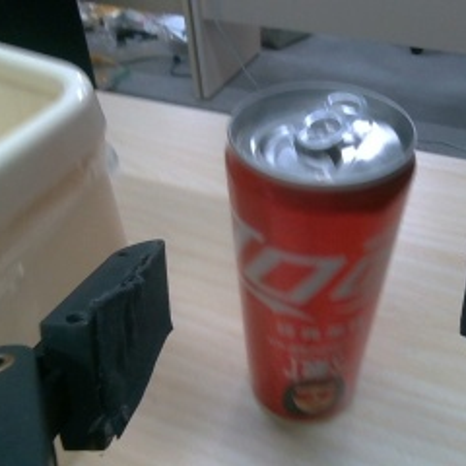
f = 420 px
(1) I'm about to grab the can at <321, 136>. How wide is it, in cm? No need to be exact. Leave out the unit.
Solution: 5
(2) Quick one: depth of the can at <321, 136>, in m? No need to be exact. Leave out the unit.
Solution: 0.12
